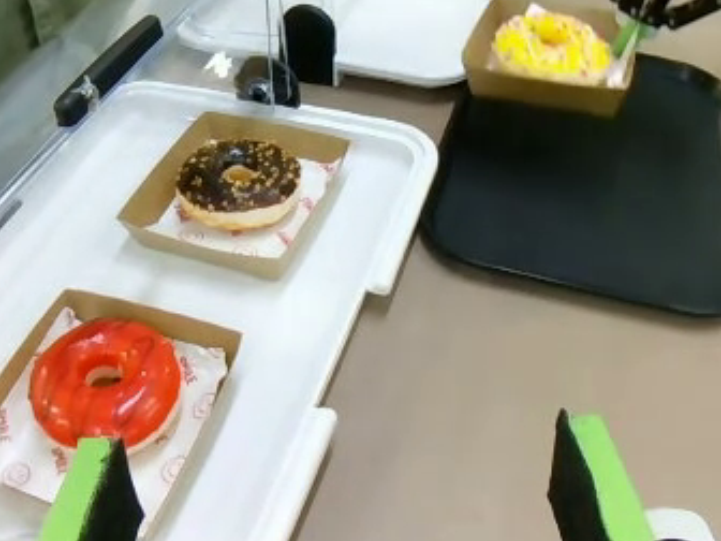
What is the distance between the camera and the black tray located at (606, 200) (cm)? 60.3 centimeters
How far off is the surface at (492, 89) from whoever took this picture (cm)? 64.1 centimeters
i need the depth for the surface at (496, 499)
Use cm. 42.6 centimeters
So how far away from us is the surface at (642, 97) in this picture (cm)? 70.5 centimeters
